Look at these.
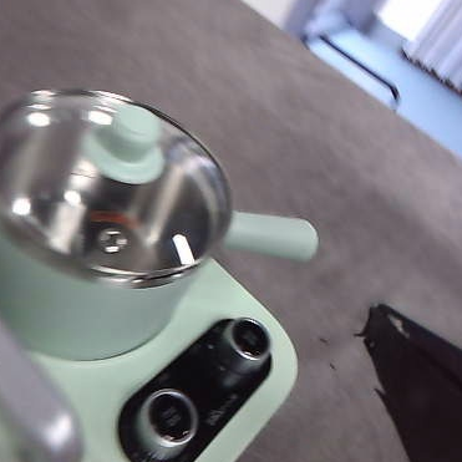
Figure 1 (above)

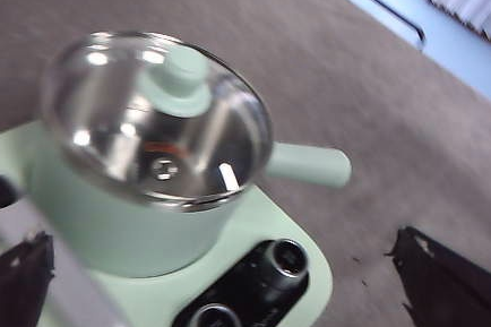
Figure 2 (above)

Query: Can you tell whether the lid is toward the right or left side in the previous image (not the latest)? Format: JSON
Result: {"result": "left"}
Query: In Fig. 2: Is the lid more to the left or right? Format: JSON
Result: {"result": "left"}
